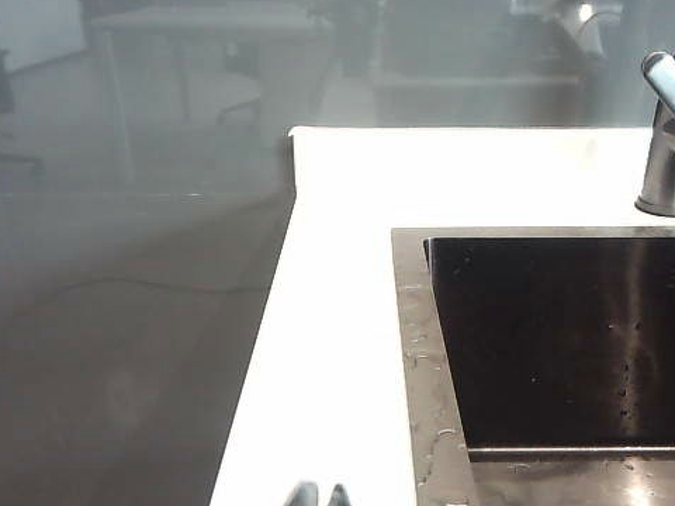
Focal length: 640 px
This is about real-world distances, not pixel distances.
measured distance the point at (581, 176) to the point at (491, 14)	17 cm
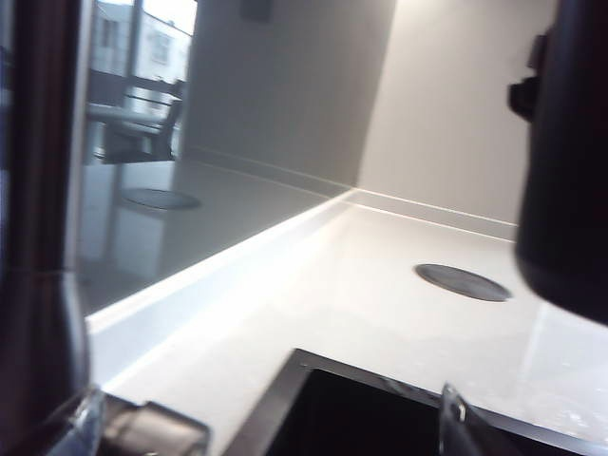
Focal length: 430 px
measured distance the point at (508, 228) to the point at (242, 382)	105 cm
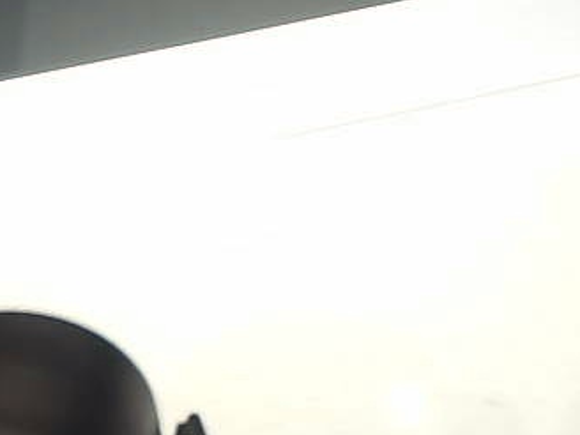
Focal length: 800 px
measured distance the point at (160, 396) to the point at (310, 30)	21 cm
